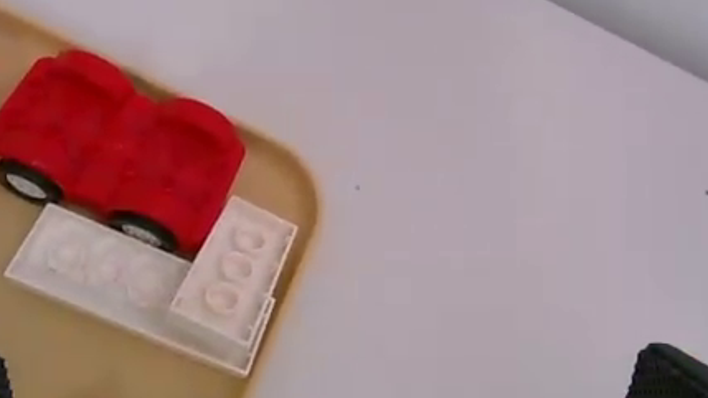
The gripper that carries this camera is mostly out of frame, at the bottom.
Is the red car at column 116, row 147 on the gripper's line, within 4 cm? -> no
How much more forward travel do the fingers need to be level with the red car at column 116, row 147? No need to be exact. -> roughly 16 cm
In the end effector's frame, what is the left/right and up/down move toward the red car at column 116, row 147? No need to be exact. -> 8 cm to the left / 4 cm down
